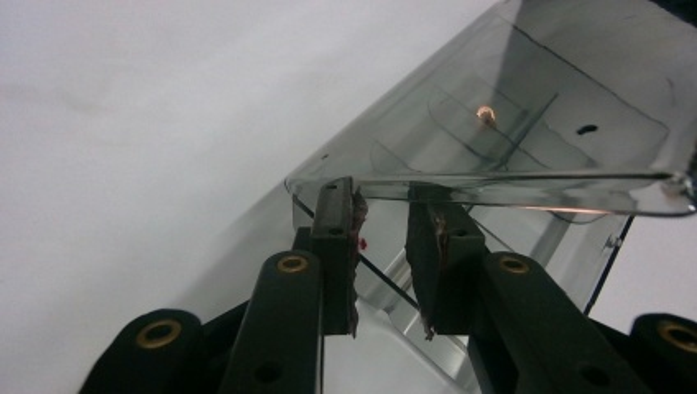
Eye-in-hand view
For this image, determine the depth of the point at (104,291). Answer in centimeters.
Approx. 16.1 cm.
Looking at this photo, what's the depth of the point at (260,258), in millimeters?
Approx. 178 mm.
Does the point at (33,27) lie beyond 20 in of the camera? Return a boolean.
False
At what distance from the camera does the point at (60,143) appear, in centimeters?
Approx. 19.0 cm.
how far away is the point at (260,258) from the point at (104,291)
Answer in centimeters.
Approx. 7.0 cm.
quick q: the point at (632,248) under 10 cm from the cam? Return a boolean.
False
